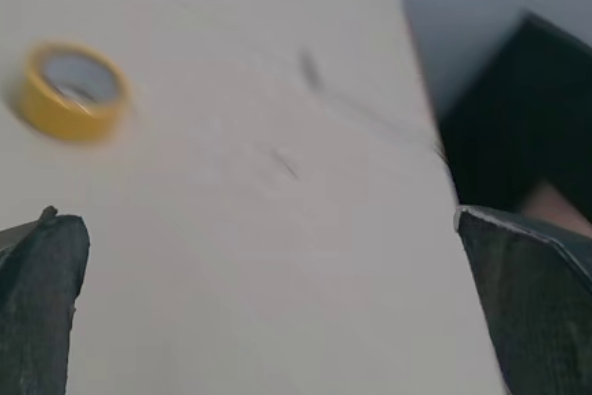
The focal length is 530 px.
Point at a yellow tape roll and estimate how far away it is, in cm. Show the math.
Position in the image: (76, 91)
Opposite edges: (24, 84), (126, 101)
Size in the image = sqrt((126 - 24)**2 + (101 - 84)**2) = 103 px
Real size ~ 4.4 cm
Distance = focal length * real size / size in the image = 530 * 4.4 / 103 = 22.6 cm
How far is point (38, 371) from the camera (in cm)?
7.3
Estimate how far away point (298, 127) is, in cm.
34.8
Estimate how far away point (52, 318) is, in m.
0.08
